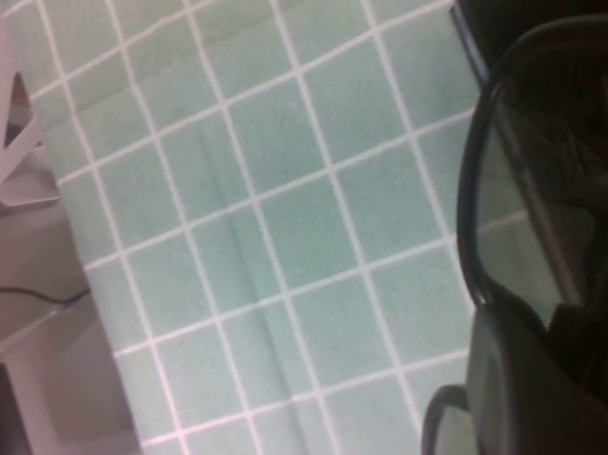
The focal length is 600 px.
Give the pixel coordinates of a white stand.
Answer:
(21, 180)

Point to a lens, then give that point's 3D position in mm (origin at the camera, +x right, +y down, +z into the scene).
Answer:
[519,225], at (93, -1, 261)

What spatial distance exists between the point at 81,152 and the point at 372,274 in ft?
0.56

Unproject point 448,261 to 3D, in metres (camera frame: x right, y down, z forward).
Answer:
(0.065, 0.016, 0.273)

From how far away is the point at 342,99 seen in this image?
0.937 feet

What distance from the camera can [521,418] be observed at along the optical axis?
75mm

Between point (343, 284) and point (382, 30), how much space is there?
119mm

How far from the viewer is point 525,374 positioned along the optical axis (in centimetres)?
8.6

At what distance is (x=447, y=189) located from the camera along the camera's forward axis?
10.72 inches

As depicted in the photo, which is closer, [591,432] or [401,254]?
[591,432]

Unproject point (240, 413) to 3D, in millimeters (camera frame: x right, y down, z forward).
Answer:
(-32, 94, 303)

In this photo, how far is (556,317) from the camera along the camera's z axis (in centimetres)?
11.2

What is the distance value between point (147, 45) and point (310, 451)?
0.22m

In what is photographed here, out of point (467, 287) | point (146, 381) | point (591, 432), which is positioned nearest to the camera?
point (591, 432)

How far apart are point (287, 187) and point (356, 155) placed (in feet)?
0.12

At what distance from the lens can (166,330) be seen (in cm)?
31.5

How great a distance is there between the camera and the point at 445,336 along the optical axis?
0.897ft

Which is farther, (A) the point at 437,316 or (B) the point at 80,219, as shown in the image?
(B) the point at 80,219

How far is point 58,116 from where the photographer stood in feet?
1.09
